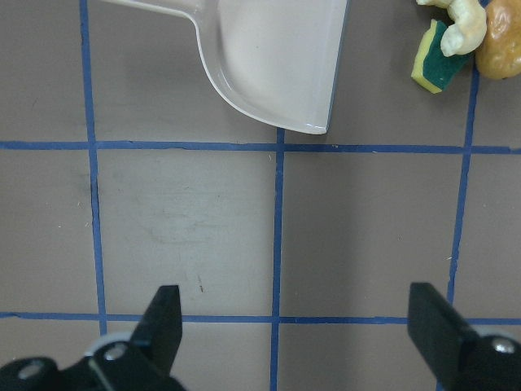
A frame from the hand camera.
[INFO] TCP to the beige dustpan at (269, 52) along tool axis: 336 mm
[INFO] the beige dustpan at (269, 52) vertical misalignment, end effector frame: Up 144 mm
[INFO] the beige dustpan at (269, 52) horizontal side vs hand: Left
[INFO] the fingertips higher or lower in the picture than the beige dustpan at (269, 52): Lower
